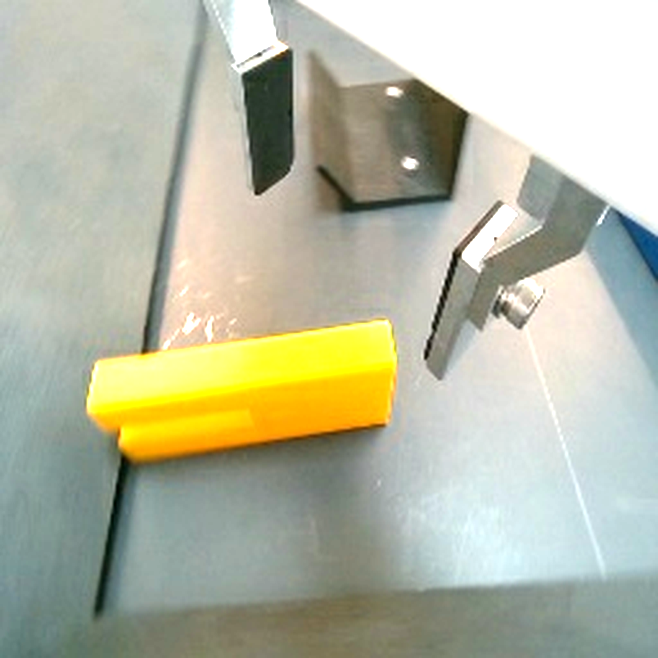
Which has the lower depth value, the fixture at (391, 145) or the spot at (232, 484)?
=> The spot at (232, 484) is nearer.
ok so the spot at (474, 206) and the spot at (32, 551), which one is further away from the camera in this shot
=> I'd go with the spot at (474, 206).
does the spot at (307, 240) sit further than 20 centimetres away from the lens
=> yes
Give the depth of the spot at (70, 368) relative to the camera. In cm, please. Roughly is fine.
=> I'd estimate 22 centimetres.
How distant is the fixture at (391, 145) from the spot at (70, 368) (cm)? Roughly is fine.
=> Around 26 centimetres, point to point.
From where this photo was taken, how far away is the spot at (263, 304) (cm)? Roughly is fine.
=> Looks like 28 centimetres.
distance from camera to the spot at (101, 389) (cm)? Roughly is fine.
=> 20 centimetres from the camera.
